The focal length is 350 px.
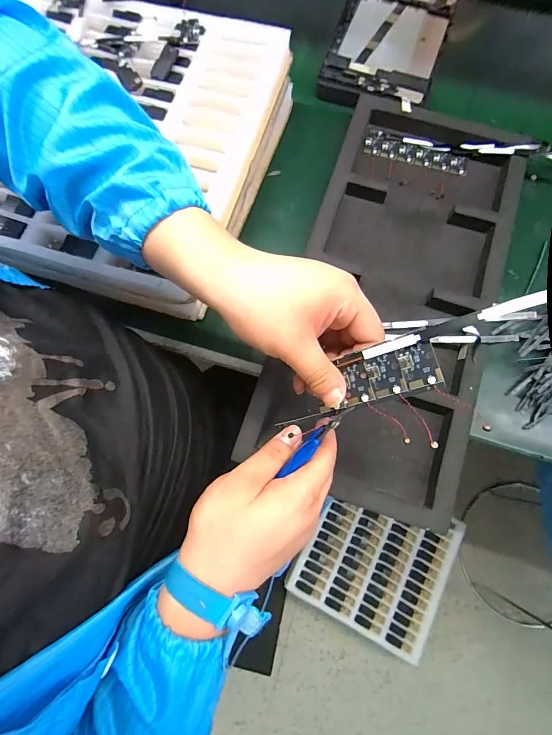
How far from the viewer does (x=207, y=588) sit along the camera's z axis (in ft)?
0.742

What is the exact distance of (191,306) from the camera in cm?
35.0

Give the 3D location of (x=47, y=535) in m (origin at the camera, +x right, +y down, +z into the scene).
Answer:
(-0.125, 0.092, 0.189)

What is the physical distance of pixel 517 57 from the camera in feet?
1.794

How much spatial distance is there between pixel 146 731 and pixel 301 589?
71.2cm

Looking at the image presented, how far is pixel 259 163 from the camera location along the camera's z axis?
438 millimetres

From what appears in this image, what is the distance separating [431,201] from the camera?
437 mm

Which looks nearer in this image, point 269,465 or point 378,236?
point 269,465

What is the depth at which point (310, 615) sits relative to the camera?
986 millimetres

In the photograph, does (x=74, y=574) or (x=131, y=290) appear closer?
(x=74, y=574)

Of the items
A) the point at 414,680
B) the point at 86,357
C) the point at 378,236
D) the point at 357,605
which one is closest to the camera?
the point at 86,357

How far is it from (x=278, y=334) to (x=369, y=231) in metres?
0.265

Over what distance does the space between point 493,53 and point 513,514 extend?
44.33 inches

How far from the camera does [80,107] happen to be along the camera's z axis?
0.701ft

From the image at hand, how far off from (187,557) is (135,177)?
25.0cm

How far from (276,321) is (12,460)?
0.560 feet

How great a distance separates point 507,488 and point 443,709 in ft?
2.175

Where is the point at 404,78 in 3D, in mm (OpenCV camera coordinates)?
(176, -396, 475)

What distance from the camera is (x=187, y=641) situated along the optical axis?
0.224 metres

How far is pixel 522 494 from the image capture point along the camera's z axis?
103.2 centimetres

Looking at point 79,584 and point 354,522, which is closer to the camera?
point 79,584

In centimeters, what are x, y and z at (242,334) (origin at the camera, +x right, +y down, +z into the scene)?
(-2.3, -2.2, 23.5)

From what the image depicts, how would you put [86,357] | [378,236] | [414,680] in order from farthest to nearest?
[414,680] → [378,236] → [86,357]
